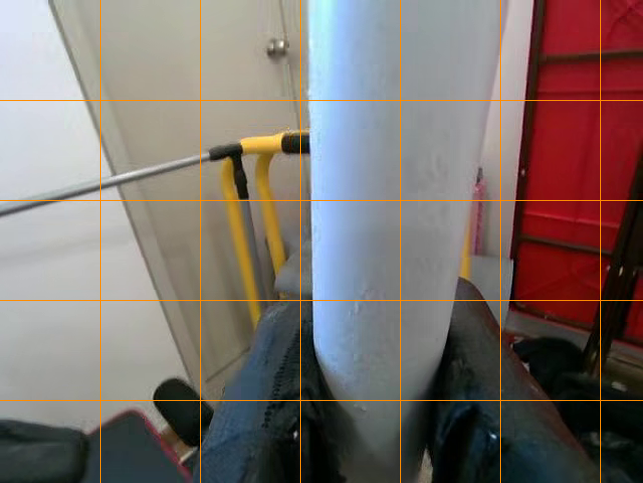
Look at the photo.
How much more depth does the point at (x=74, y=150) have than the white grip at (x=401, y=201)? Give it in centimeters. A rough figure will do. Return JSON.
{"estimate_cm": 74}

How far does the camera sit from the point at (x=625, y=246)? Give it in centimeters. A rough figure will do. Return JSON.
{"estimate_cm": 79}

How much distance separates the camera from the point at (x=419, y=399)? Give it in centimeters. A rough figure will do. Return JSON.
{"estimate_cm": 7}

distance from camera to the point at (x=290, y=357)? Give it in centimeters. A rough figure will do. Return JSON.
{"estimate_cm": 7}

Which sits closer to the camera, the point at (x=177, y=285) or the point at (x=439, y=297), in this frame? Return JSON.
{"estimate": "point at (x=439, y=297)"}

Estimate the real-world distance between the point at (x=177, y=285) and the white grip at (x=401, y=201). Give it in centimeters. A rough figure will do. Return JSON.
{"estimate_cm": 108}

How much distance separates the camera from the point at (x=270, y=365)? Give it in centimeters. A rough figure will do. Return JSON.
{"estimate_cm": 6}

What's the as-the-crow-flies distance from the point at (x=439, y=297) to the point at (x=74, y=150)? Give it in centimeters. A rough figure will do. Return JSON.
{"estimate_cm": 91}

